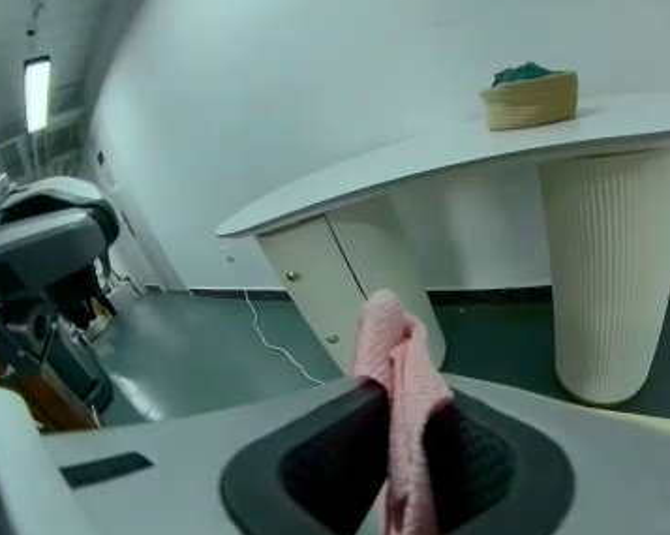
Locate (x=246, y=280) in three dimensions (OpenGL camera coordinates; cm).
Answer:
(-66.0, -10.3, -215.4)

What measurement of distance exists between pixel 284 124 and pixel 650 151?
124.2 cm

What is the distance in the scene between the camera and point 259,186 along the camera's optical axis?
1470mm

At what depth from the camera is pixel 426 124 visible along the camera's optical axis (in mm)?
832

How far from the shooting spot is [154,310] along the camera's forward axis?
10.455 feet

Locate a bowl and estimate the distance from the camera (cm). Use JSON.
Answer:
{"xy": [530, 98], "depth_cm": 35.8}

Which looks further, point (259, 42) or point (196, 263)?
point (196, 263)

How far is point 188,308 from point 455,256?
256.3cm

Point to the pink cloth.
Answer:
[402,427]

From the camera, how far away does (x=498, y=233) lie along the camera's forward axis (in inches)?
35.72

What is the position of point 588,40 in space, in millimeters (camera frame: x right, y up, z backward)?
(653, 612, -413)

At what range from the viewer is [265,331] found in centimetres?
176.3

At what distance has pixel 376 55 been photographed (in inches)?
30.91

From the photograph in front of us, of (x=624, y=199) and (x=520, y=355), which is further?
(x=520, y=355)

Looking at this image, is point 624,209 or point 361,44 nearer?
point 624,209

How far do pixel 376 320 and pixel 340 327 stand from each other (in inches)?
27.10

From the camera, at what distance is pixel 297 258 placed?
70.2 cm

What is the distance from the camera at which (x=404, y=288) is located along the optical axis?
802 mm

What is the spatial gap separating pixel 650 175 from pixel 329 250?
654 millimetres
